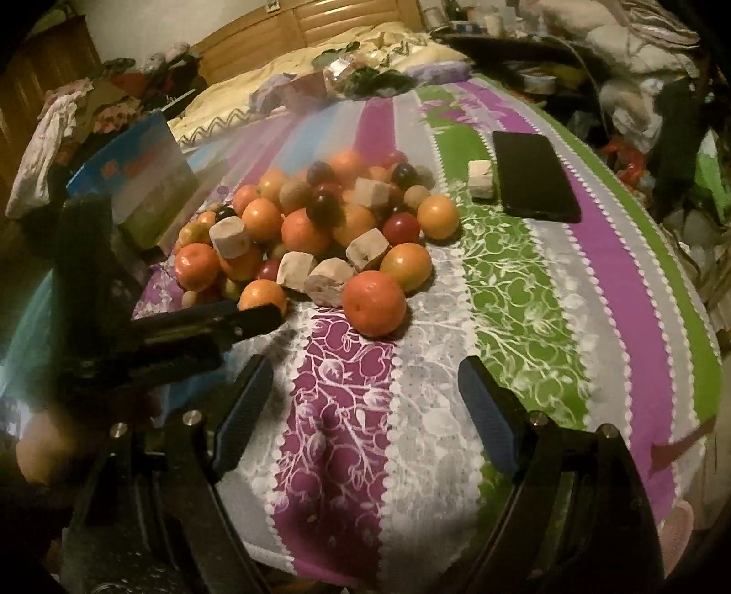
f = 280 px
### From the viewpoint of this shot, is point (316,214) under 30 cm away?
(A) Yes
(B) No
(A)

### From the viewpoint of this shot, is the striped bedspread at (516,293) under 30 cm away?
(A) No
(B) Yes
(B)

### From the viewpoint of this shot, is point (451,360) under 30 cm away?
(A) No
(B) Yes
(B)

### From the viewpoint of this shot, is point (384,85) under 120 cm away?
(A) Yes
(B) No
(A)

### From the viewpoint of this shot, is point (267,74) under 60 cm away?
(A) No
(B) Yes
(A)

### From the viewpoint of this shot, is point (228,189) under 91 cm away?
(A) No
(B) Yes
(B)

